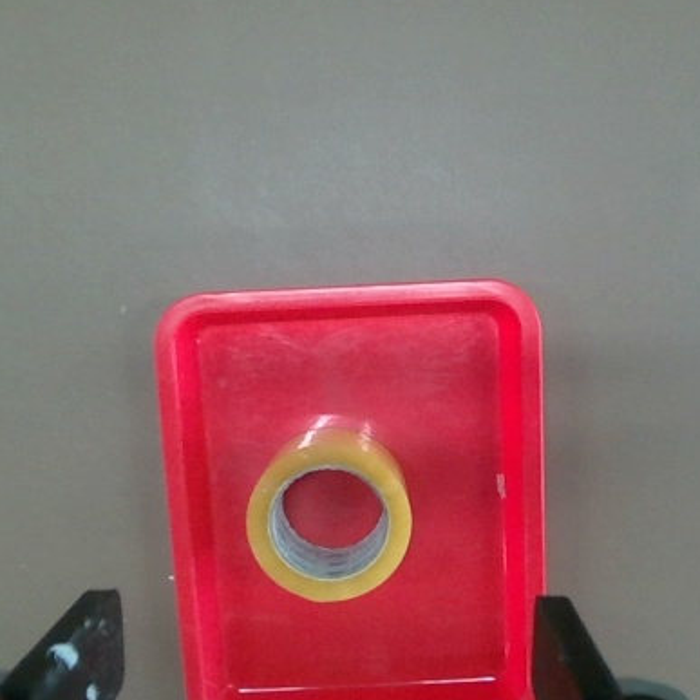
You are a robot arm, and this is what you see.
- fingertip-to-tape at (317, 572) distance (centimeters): 34.1
